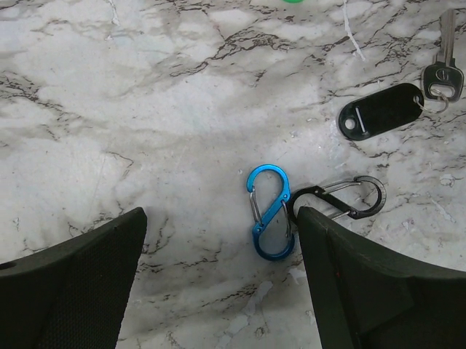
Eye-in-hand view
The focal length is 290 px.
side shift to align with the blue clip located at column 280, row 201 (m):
0.032 right
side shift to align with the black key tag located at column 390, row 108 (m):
0.092 right
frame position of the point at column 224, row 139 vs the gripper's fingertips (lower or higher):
higher
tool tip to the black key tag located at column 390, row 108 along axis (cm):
4.6
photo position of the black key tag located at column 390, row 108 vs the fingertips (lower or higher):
higher
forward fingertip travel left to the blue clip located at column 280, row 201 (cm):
0.8
